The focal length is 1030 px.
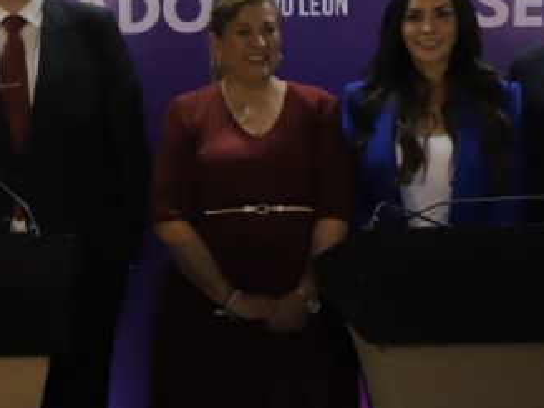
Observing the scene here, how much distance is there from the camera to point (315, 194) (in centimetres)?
240

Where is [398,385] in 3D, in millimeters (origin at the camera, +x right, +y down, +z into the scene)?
(203, 299, 1747)

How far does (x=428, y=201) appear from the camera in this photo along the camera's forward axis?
234 centimetres

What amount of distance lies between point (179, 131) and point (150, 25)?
136cm

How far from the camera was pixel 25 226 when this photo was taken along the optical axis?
7.66ft

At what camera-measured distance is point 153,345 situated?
97.1 inches

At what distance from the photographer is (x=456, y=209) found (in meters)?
2.38

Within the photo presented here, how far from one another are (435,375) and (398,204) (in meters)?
0.70

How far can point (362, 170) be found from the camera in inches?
94.4

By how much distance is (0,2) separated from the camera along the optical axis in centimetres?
240

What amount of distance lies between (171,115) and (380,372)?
85 centimetres

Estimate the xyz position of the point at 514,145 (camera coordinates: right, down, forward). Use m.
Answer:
(0.52, -0.13, 2.38)

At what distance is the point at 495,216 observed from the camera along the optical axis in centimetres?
240

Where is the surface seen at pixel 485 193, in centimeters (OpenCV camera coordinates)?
(45, -2, 233)

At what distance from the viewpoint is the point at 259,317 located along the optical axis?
91.7 inches
